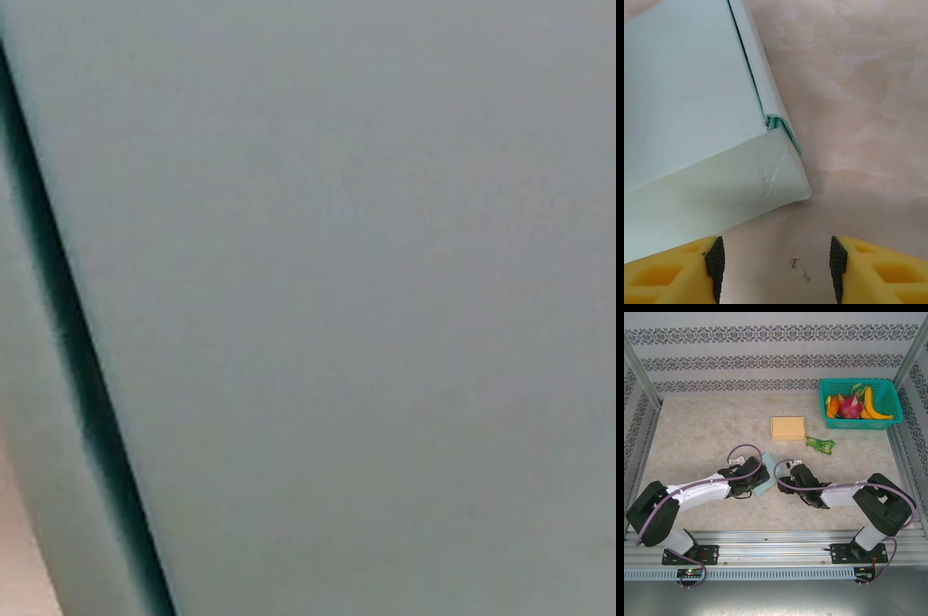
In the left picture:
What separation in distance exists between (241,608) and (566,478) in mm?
31

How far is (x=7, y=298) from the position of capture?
3.71 inches

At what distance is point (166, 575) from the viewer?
0.098 metres

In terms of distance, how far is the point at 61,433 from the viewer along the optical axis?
0.096m

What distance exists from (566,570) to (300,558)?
0.026 metres

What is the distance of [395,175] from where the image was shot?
3.90 inches

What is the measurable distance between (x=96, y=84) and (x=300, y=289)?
0.076 ft

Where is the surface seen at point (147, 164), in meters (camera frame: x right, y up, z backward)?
(-0.013, 0.011, -0.094)

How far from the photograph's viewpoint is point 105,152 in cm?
9.3

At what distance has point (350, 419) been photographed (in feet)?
0.329

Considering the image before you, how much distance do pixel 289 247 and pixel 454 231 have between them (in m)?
0.015

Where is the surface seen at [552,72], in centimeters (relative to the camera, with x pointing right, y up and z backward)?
(2.2, 2.1, -10.2)

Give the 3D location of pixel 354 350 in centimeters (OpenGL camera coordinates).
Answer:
(0.4, -0.4, -10.0)

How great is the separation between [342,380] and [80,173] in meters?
0.027

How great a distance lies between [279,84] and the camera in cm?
9.6

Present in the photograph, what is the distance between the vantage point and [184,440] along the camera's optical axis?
0.318ft

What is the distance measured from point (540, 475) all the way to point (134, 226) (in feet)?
0.139

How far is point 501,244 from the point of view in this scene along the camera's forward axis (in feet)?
0.336
